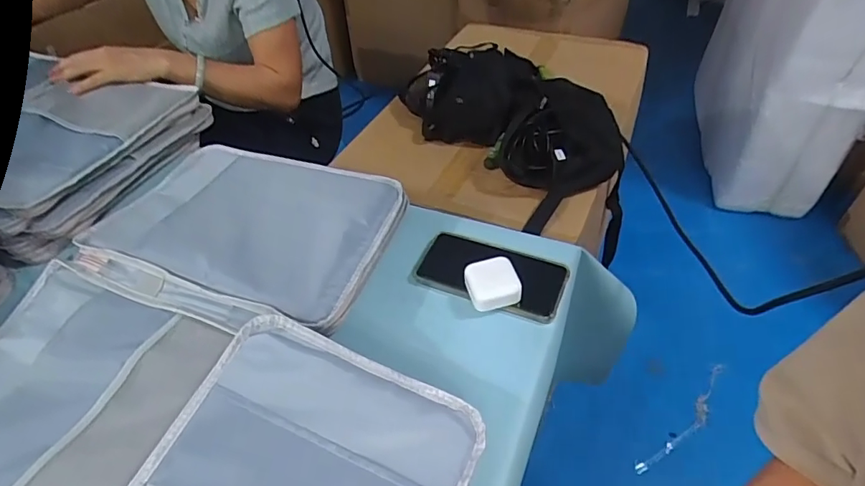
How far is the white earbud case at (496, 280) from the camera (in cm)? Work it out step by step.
Edge pixels: (467, 291), (518, 277)
Physical span ≈ 5.8 cm
Span in pixels = √((518 − 467)² + (291 − 277)²) = 53 px
Focal length ≈ 500 px
Depth = focal length × physical span / span in pixels = 500 × 5.8 / 53 = 54.7 cm
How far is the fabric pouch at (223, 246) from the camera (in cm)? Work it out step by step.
Edge pixels: (96, 224), (343, 315)
Physical span ≈ 30.4 cm
Span in pixels = √((343 − 96)² + (315 − 224)²) = 263 px
Depth = focal length × physical span / span in pixels = 500 × 30.4 / 263 = 57.8 cm
